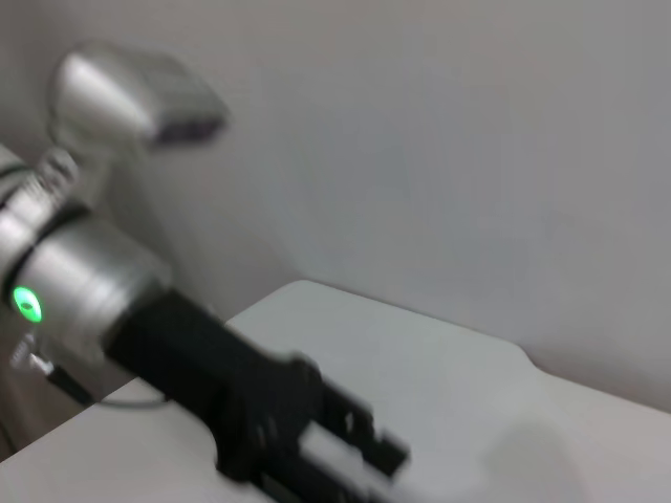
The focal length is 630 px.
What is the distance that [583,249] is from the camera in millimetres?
506

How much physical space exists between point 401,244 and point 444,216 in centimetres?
8.1

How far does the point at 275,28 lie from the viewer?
65.1cm

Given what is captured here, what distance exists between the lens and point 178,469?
58.1 centimetres

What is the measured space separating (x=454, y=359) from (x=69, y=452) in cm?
41.2

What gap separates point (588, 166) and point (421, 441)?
0.25 meters

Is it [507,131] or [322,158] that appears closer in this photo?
[507,131]

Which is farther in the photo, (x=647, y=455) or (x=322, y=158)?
(x=322, y=158)

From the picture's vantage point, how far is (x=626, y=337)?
0.52m

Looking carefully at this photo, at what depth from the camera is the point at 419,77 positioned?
54.3cm

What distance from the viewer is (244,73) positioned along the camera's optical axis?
73.0 centimetres

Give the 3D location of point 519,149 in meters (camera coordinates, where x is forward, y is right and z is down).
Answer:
(0.504, 0.140, -0.082)

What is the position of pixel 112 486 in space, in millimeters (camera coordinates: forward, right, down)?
(592, -212, 216)

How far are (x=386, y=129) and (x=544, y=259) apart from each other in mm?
190

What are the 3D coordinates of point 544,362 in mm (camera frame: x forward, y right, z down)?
(591, 187, 101)

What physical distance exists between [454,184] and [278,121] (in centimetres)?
24.9

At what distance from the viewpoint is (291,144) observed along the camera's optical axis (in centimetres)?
72.8

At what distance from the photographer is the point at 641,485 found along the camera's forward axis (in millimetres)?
416

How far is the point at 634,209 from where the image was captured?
1.494ft

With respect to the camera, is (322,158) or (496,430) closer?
(496,430)

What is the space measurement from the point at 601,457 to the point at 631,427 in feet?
0.12
